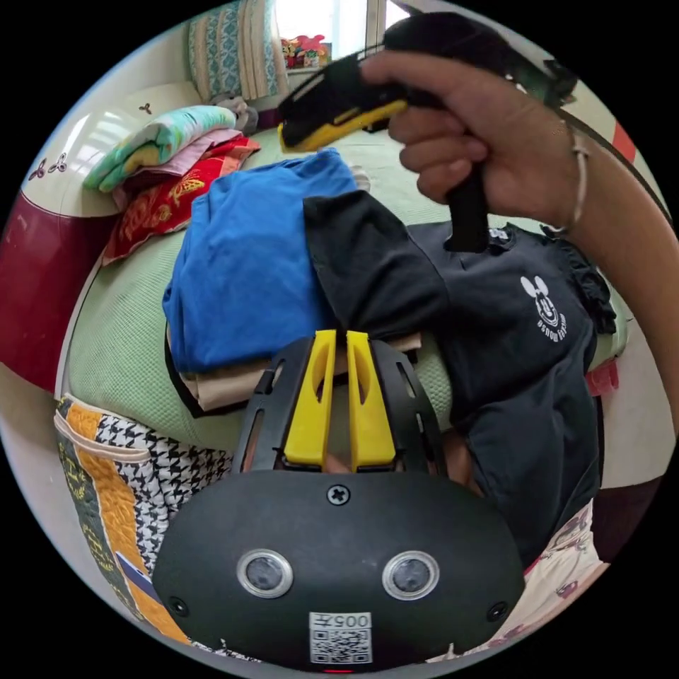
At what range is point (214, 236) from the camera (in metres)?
0.154

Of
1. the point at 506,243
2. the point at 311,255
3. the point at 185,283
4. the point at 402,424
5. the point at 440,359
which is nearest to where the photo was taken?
the point at 402,424

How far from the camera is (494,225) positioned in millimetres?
353

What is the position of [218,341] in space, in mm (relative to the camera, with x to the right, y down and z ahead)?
(-101, -2, 142)

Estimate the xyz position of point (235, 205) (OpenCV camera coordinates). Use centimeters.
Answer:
(-12.6, -16.3, 18.0)

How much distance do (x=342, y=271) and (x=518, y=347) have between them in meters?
0.301

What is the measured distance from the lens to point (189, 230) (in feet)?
0.540

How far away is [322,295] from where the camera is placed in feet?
0.616

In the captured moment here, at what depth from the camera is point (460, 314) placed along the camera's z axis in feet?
0.858

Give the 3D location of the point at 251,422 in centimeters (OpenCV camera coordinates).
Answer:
(-3.6, 3.1, 7.0)

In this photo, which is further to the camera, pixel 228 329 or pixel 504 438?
pixel 504 438

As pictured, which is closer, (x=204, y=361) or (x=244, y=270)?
(x=204, y=361)

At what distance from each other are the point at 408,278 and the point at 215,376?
0.216m

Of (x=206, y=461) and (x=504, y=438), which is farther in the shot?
(x=206, y=461)

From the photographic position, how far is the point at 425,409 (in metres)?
0.077

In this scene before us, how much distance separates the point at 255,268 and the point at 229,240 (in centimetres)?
4.3

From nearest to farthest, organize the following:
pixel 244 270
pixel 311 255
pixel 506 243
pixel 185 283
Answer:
pixel 185 283
pixel 244 270
pixel 311 255
pixel 506 243

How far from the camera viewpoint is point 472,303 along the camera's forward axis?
269 mm

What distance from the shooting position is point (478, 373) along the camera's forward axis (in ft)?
0.781

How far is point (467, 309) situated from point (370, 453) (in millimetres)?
287

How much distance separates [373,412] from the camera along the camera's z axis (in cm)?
7.6

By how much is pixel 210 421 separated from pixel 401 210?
1.563ft

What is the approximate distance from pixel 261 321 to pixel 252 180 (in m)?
0.226
